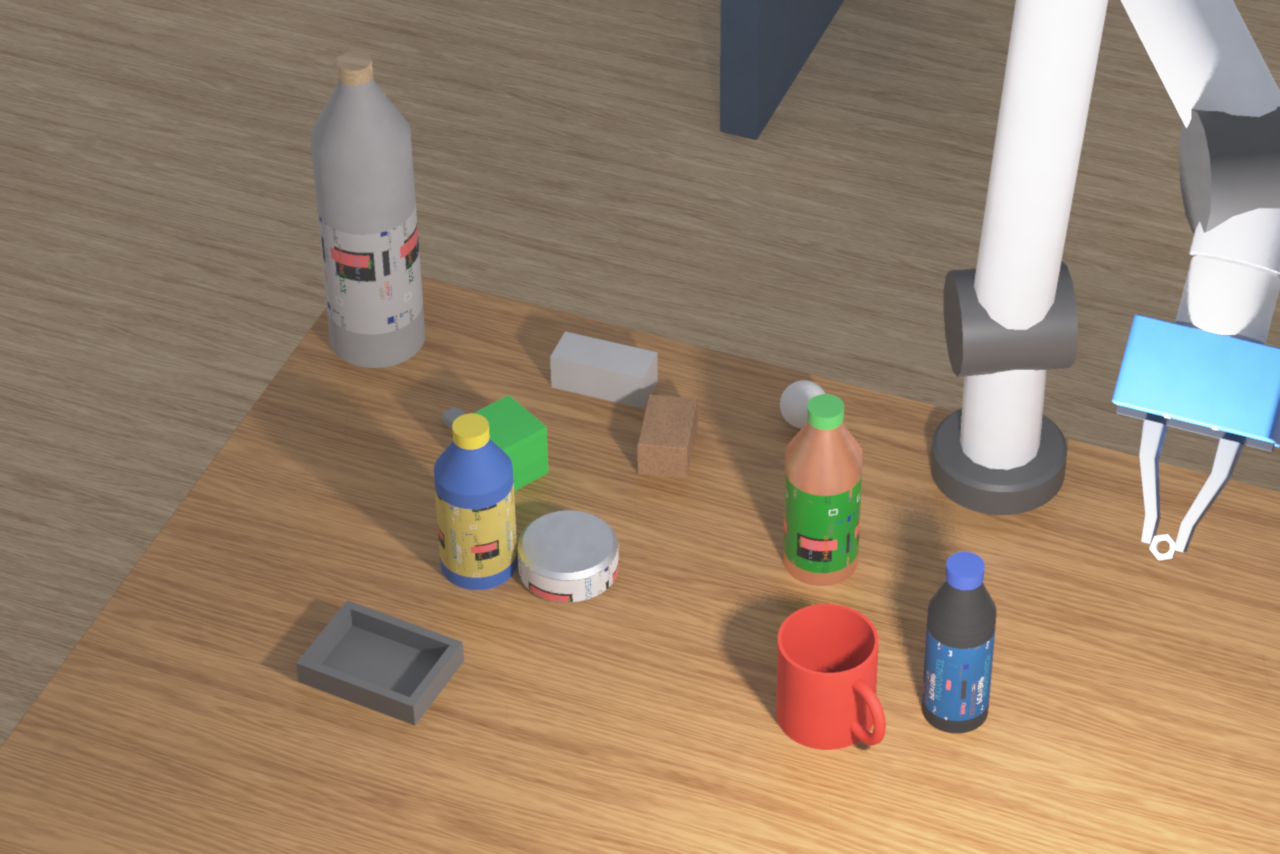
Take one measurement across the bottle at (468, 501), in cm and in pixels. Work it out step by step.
Real size ≈ 6.5 cm
Endpoints: (436, 504), (513, 499)
Apparent size = sqrt((513 - 436)^2 + (504 - 499)^2) = 77 px
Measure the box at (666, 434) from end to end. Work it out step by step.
Real size ≈ 7.5 cm
Endpoints: (663, 476), (670, 396)
Apparent size = sqrt((670 - 663)^2 + (476 - 396)^2) = 80 px
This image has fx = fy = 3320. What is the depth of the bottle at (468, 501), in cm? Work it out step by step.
Distance from the camera = focal length * real size / apparent size = 3320 * 6.5 / 77 = 280.3 cm
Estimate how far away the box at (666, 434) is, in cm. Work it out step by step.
Distance from the camera = focal length * real size / apparent size = 3320 * 7.5 / 80 = 311.2 cm
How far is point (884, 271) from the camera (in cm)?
420.7
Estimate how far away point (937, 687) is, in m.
2.656
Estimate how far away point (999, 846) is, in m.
2.592
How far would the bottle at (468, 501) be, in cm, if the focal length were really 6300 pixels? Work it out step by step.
Distance from the camera = focal length * real size / apparent size = 6300 * 6.5 / 77 = 531.8 cm
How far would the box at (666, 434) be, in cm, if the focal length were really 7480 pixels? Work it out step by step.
Distance from the camera = focal length * real size / apparent size = 7480 * 7.5 / 80 = 701.2 cm
